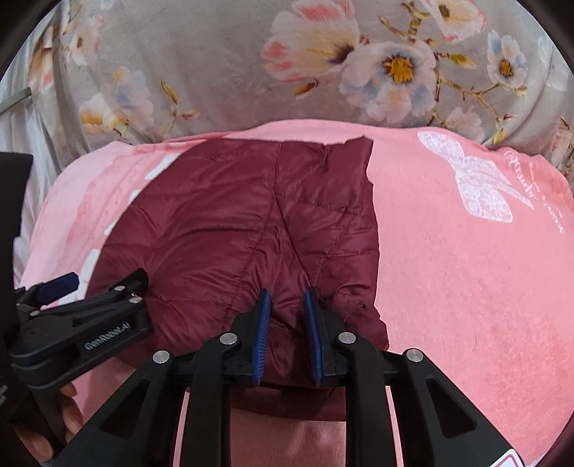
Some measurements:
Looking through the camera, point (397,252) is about 20.3 centimetres away.
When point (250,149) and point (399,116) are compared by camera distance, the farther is point (399,116).
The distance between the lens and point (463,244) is 19.2 centimetres.
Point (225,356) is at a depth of 6.7 centimetres.
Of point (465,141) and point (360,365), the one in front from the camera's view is point (360,365).
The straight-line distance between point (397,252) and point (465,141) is 42.5 centimetres.
